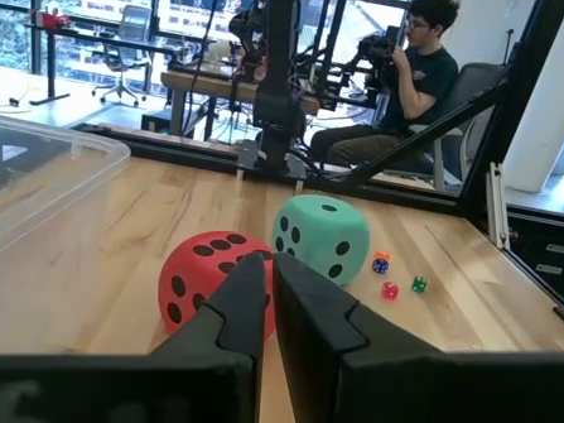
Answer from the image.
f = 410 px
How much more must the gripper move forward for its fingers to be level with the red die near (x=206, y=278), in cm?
16.3 cm.
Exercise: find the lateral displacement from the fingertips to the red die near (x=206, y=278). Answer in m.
Left 0.031 m.
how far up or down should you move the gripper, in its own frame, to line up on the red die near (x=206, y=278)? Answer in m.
Down 0.099 m.
